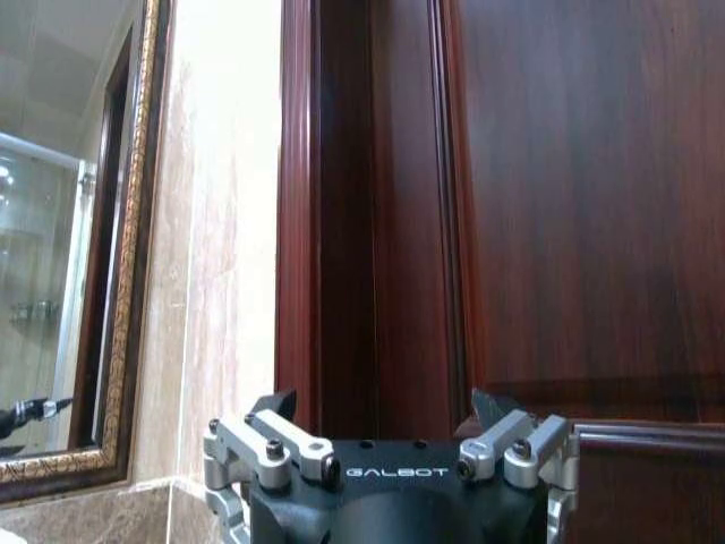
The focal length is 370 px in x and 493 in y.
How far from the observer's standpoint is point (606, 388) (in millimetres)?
307

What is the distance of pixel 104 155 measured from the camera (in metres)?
1.59

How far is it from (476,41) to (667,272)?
0.28 metres

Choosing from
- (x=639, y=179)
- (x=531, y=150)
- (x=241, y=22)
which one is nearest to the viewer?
(x=639, y=179)

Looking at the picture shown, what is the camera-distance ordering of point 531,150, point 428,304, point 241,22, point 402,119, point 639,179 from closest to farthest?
point 639,179 < point 531,150 < point 428,304 < point 402,119 < point 241,22

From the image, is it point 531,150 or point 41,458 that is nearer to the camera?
point 531,150

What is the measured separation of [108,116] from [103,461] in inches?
56.18

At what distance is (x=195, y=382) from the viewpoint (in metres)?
0.70

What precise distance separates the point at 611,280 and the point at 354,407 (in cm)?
29.8

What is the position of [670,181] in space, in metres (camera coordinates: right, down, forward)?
(0.246, -0.057, 0.293)

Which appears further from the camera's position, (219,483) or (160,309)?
(160,309)

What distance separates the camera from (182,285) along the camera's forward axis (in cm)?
79.7

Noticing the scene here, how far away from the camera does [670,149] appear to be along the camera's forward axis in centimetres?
29.5

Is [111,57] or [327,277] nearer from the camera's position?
[327,277]

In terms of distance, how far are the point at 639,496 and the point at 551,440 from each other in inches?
8.05

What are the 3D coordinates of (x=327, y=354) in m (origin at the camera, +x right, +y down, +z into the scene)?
(-0.045, 0.072, 0.458)

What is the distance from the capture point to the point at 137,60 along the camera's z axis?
777 millimetres

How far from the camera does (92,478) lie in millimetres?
625

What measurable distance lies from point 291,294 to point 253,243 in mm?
161

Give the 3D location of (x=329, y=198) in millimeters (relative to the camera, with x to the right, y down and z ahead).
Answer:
(-48, -80, 501)

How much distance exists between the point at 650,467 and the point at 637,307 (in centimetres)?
9.2

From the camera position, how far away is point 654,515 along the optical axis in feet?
0.89

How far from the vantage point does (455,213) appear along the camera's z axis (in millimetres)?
434
